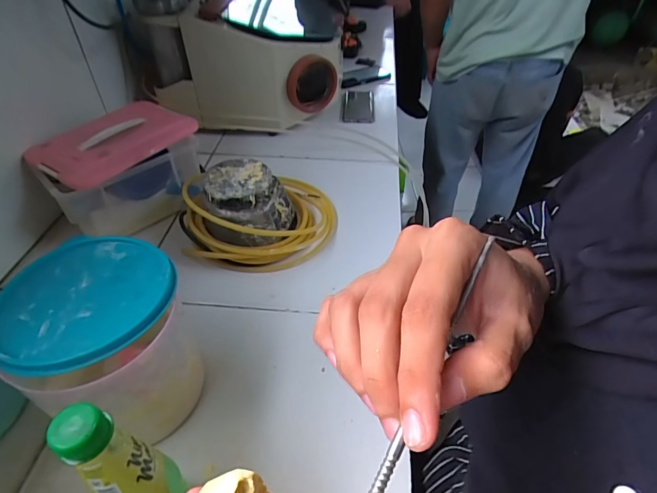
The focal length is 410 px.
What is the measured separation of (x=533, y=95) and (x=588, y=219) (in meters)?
1.243

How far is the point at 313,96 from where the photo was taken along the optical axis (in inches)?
35.50

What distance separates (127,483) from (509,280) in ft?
0.918

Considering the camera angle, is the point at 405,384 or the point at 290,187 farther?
the point at 290,187

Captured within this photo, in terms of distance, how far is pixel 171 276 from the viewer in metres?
0.409

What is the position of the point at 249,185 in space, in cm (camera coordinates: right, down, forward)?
(-11.7, -9.0, 60.5)

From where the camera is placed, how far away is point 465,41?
121.2 centimetres

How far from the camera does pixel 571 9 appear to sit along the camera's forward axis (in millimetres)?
1108

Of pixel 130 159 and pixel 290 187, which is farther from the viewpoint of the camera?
pixel 290 187

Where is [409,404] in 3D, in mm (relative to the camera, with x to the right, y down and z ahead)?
(28, 54, 139)

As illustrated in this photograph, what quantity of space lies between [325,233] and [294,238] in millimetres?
65

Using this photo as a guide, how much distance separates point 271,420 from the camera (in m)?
0.470

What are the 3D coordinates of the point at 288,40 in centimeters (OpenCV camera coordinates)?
(-8.0, -41.3, 82.0)

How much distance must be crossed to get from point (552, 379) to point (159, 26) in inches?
35.01

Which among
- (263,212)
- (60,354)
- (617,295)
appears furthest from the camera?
(263,212)

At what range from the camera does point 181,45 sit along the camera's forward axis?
0.818 m

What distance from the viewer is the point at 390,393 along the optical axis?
14.9 cm

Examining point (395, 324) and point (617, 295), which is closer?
point (395, 324)

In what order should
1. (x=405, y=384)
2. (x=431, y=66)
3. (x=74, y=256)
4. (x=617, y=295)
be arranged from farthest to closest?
(x=431, y=66) > (x=74, y=256) > (x=617, y=295) > (x=405, y=384)

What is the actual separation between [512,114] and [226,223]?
113.0cm

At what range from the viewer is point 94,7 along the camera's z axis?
2.559 feet

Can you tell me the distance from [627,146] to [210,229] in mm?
522

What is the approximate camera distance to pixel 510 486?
9.51 inches
